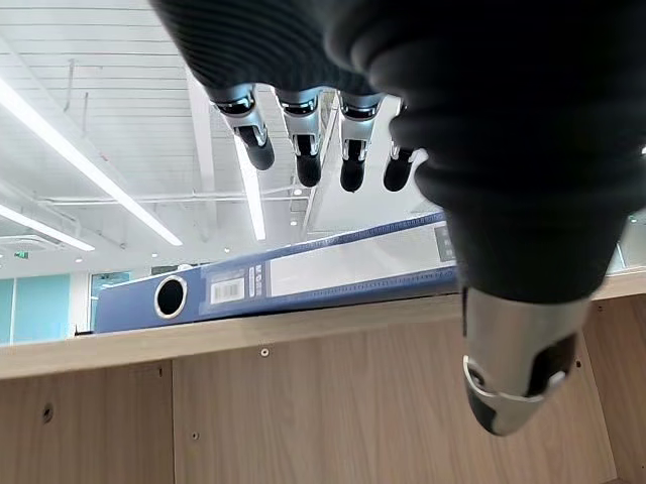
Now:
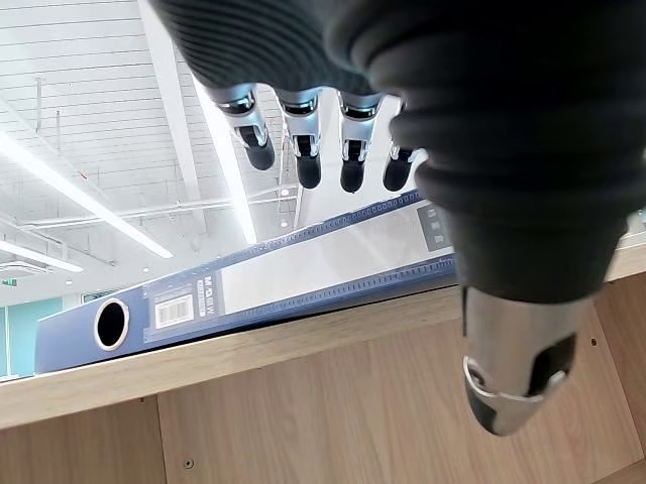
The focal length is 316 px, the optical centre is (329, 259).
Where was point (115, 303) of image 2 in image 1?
[175, 279]
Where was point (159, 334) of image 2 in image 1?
[213, 308]
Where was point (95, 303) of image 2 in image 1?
[156, 278]
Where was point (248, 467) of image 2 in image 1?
[248, 445]
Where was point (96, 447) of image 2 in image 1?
[123, 406]
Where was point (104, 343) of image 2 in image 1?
[163, 312]
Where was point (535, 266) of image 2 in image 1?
on the gripper
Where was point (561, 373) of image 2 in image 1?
on the gripper
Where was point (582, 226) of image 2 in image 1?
on the gripper
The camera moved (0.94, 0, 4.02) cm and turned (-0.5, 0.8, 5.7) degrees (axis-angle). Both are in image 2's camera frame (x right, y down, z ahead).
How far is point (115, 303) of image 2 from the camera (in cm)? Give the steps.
Same point in image 1: (175, 279)
Lens distortion: small
With the camera's turn undone = (175, 279) rotated by (0.5, -0.8, -5.7) degrees = (172, 292)
Parallax in x = 172 - 115 = 57 px
Pixels from centre = 172 - 329 = -157 px
Depth = (focal length * move right - pixels from centre * move ahead) / parallax = (316 * 0.94 - (-157) * 4.02) / 57 = (297.04 - (-631.14)) / 57 = 928.18 / 57 = 16.3 cm
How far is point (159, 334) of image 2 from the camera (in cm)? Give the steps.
Same point in image 1: (213, 308)
Lens distortion: small
With the camera's turn undone = (213, 308) rotated by (0.5, -0.8, -5.7) degrees = (213, 317)
Parallax in x = 213 - 159 = 54 px
Pixels from centre = 213 - 329 = -116 px
Depth = (focal length * move right - pixels from centre * move ahead) / parallax = (316 * 0.94 - (-116) * 4.02) / 54 = (297.04 - (-466.32)) / 54 = 763.36 / 54 = 14.1 cm
